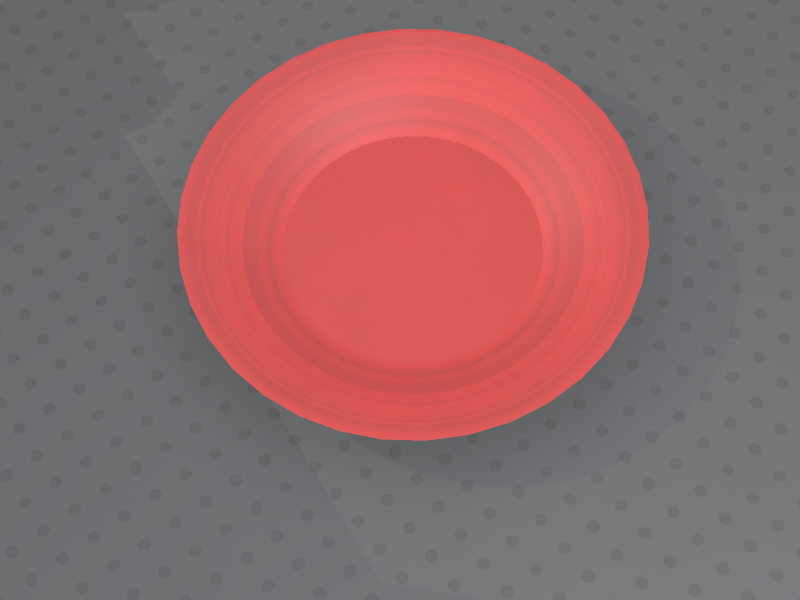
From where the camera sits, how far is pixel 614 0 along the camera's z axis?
67.3 cm

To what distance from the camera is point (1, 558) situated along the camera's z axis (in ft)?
1.860

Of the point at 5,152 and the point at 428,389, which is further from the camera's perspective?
the point at 5,152

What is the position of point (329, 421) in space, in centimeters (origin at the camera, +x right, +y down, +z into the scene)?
(-2.5, 4.3, 56.3)

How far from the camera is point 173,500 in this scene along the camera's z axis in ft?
1.889

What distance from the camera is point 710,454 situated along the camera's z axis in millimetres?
580

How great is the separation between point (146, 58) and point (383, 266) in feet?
0.470

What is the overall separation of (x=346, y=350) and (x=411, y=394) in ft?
0.109

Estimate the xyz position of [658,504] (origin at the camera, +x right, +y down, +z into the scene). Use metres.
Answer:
(0.094, 0.074, 0.572)

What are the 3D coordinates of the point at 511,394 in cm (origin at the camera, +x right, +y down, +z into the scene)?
(4.0, 3.4, 57.2)

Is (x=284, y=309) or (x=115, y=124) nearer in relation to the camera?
(x=284, y=309)

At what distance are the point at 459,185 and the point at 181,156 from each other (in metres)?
0.114

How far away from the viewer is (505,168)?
632 millimetres

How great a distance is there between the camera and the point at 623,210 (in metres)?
0.604

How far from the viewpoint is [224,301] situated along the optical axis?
592mm

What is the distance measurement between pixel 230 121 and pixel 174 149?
35 millimetres

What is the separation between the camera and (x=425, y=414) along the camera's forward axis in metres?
0.570

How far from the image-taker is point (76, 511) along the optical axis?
575 millimetres

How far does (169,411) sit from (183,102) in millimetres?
139

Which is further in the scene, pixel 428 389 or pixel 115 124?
pixel 115 124

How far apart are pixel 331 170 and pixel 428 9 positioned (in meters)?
0.091
